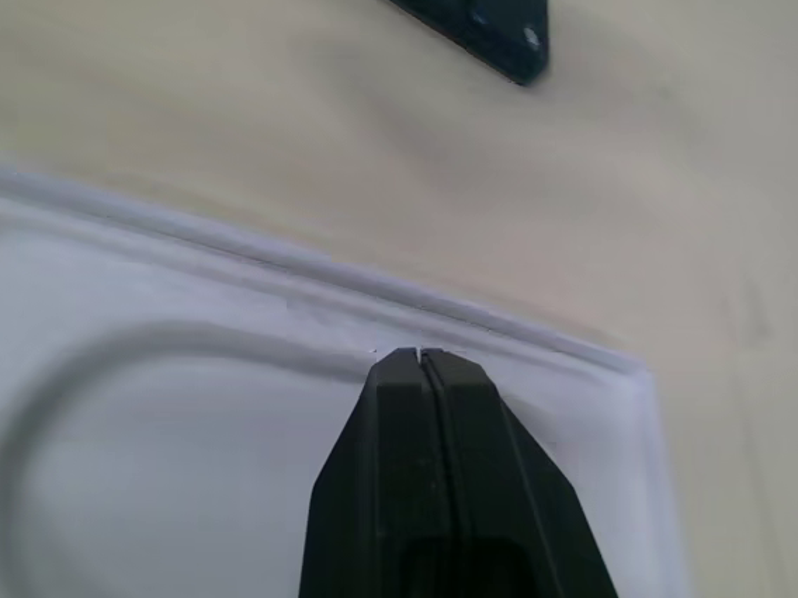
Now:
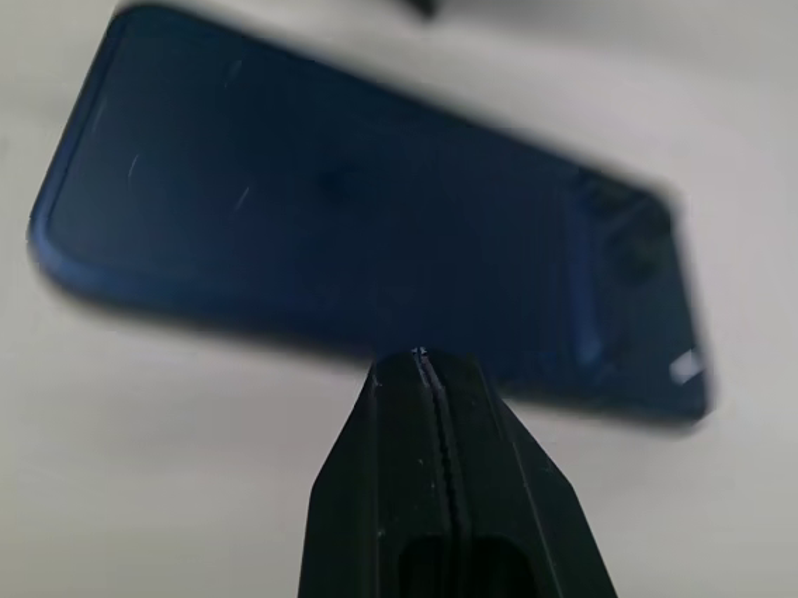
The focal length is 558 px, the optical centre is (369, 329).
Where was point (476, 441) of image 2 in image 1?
on the gripper
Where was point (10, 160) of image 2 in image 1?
out of view
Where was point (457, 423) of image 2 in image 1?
on the gripper
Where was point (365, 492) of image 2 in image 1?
on the gripper
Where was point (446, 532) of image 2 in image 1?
on the gripper
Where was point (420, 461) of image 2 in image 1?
on the gripper
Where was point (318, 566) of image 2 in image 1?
on the gripper
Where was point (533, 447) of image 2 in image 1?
on the gripper
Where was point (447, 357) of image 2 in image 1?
on the gripper
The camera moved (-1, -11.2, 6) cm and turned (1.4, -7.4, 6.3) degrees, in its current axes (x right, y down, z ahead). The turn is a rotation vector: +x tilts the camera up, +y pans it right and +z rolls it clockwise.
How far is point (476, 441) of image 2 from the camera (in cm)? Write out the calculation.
Match in image 1: it moves with the camera, so can't triangulate
Depth by eye: about 6.8 cm
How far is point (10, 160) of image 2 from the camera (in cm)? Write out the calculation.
Match in image 1: out of view, so can't triangulate
Depth by eye: about 11.5 cm
